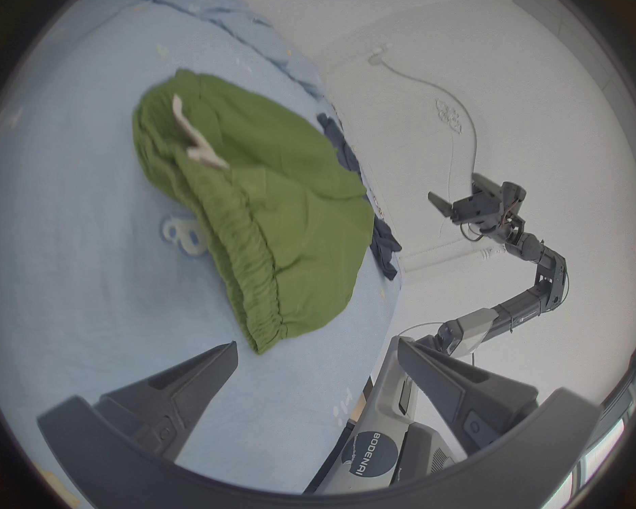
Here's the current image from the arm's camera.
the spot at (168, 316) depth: 9 cm.
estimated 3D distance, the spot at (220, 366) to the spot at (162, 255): 8 cm.
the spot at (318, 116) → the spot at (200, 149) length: 58 cm.
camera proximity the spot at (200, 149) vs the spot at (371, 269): The spot at (200, 149).
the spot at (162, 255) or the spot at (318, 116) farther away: The spot at (318, 116).
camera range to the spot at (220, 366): 7 cm.
